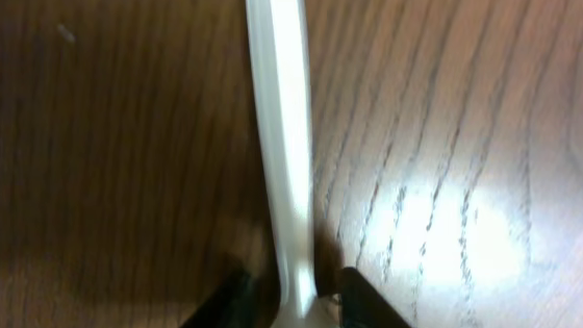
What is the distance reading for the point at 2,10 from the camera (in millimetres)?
72

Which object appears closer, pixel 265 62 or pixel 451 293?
pixel 265 62

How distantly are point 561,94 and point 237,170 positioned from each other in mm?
87

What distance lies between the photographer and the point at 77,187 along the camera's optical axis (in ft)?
0.273

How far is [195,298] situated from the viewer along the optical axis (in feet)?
0.309

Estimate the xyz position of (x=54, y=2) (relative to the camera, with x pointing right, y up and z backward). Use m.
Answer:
(-0.051, 0.035, -0.073)

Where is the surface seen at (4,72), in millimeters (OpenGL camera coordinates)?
(-65, 21, -76)

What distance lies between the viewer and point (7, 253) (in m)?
0.086

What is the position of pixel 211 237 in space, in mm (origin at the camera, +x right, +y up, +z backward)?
(-21, -20, -90)

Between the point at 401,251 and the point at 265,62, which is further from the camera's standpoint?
the point at 401,251

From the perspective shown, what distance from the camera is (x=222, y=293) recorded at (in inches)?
2.95

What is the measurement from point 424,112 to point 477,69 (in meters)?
0.017

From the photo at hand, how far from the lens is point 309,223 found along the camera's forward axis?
87 millimetres

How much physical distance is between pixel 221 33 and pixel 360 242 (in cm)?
6.4

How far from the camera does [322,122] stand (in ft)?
0.277

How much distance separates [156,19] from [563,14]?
97mm

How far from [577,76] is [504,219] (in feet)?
0.136

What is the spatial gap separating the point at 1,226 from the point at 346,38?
0.320 ft

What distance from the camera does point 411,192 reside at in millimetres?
91

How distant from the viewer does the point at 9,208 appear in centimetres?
8.3
